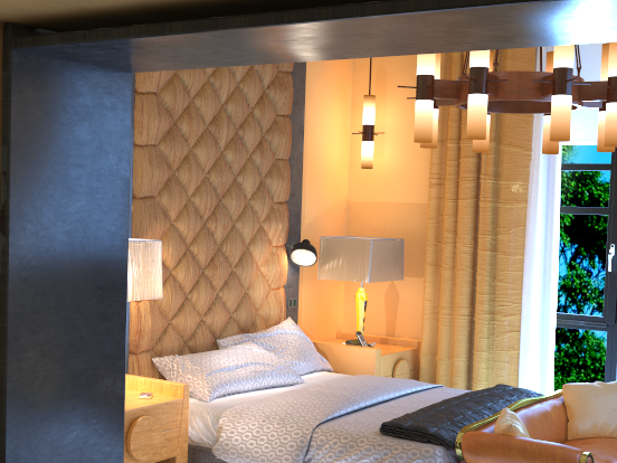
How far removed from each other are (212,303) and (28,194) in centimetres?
281

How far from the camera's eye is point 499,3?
2.40m

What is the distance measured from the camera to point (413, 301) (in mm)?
7296

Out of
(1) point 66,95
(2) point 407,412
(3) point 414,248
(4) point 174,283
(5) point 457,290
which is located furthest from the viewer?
(3) point 414,248

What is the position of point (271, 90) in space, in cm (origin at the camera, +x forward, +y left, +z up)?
(659, 25, 93)

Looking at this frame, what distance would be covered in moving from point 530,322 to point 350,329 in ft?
5.01

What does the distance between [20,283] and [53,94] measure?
2.22 ft

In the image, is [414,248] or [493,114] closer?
[493,114]

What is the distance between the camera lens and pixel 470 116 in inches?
175

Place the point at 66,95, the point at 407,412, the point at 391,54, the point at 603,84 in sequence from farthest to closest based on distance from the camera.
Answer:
the point at 407,412
the point at 603,84
the point at 66,95
the point at 391,54

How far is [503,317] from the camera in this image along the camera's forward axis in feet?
22.1

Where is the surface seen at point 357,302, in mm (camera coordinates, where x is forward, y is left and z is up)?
(6989, -344, -503)

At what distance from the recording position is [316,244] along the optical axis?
728cm

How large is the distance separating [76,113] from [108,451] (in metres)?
1.29

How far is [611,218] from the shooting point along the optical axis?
6717 millimetres

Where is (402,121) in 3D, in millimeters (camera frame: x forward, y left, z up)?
(7349, -698, 811)

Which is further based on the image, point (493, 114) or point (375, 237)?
point (375, 237)

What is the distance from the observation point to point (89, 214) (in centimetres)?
370

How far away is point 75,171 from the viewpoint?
3.63 m

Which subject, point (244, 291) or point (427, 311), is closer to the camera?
point (244, 291)

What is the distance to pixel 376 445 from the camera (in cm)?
467

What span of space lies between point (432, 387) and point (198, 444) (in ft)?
5.16

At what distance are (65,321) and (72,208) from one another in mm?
412
